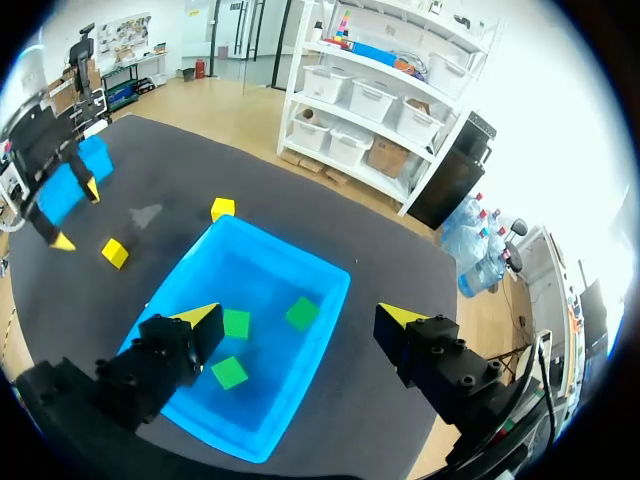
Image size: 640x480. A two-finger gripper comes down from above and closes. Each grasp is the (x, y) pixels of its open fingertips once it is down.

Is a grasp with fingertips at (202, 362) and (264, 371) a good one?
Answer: Yes

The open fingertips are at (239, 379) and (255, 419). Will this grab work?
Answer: No

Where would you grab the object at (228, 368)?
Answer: [[213, 381], [251, 361]]

